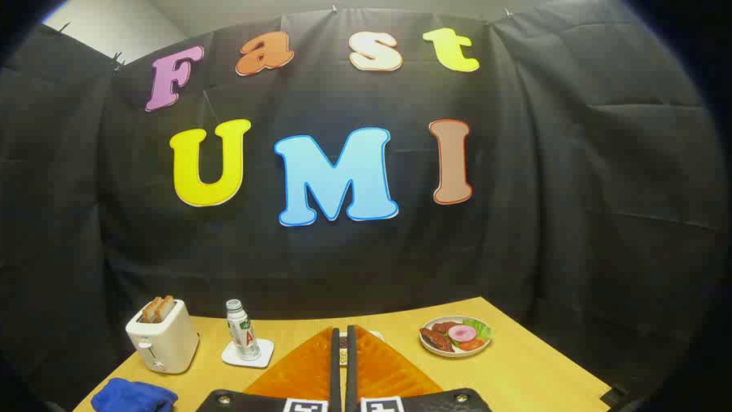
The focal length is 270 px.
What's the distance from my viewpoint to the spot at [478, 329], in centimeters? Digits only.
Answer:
62.8
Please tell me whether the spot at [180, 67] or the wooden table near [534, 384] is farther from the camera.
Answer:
spot at [180, 67]
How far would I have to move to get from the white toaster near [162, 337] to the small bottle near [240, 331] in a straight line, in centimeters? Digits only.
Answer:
19.7
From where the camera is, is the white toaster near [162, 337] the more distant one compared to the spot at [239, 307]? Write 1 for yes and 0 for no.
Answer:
0
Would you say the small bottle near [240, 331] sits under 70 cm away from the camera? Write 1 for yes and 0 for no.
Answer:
1
